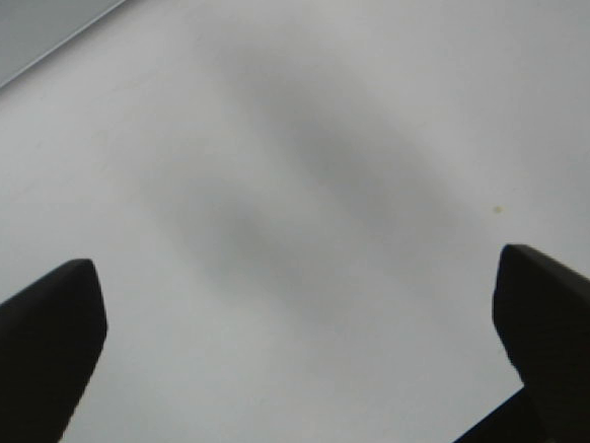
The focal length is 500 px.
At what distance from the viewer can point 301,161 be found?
323 mm

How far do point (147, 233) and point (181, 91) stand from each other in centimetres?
9.5

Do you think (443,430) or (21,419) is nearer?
(21,419)

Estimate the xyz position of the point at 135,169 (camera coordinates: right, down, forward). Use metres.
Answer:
(-0.103, -0.033, 0.323)

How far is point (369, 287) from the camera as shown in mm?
320

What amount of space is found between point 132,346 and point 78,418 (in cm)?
5.3

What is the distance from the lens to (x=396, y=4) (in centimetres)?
32.7

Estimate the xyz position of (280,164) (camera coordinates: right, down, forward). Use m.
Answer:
(-0.010, -0.037, 0.323)

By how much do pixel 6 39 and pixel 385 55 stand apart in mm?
224

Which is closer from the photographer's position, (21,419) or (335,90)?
(21,419)

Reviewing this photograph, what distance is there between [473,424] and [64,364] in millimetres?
279

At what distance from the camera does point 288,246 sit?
32.1 cm

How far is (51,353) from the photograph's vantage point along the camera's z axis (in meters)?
0.101

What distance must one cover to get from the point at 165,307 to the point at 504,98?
10.08 inches

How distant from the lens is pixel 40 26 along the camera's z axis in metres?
0.282

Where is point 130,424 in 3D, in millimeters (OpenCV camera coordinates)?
(-101, 124, 318)

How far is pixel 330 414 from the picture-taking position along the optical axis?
317 millimetres

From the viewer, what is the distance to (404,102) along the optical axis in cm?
32.4

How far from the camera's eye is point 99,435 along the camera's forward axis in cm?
31.8

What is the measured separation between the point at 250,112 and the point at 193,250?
97 mm
